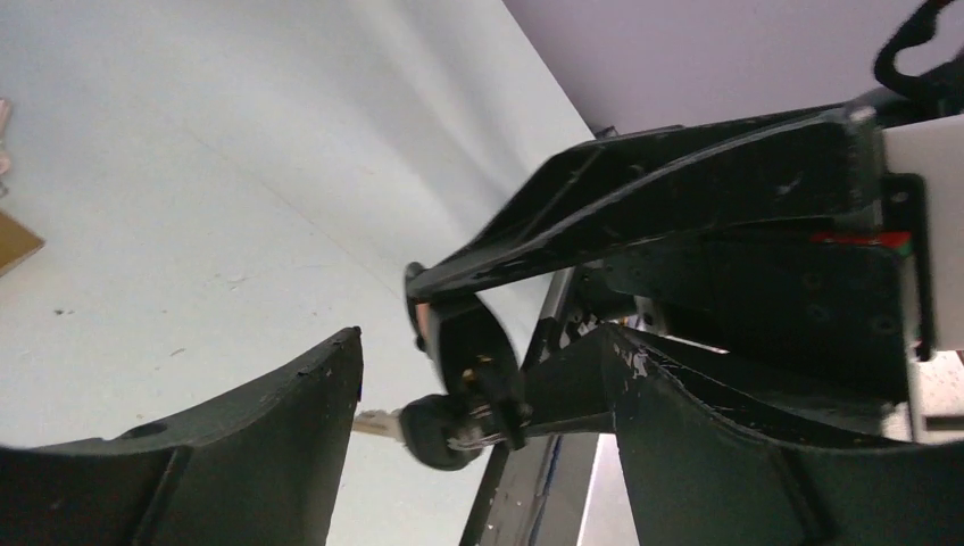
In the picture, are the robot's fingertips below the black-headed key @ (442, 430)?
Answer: No.
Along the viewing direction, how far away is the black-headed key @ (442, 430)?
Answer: Its depth is about 13.9 cm.
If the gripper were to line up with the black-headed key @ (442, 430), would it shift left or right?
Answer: It's left for the black-headed key @ (442, 430).
